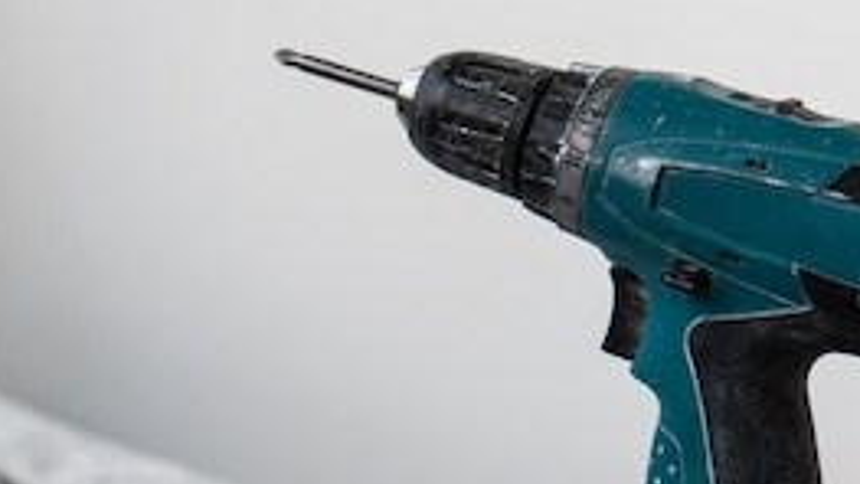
Estimate the distance between the camera and the spot at x=191, y=129. A rough figure will do.
Approximately 174 cm.

is the camera less than 200 cm away from the metal drill bit
(yes/no)
Yes.

Which of these is closer to the viewer: the spot at x=184, y=191 or the drill handle?
The drill handle.

How far away does the cordless drill sit from the point where this was shot? A rough figure will do.
Approximately 111 cm.

How far is the spot at x=721, y=158 from me, looking through this camera? A rough figure will do.
Approximately 109 cm.

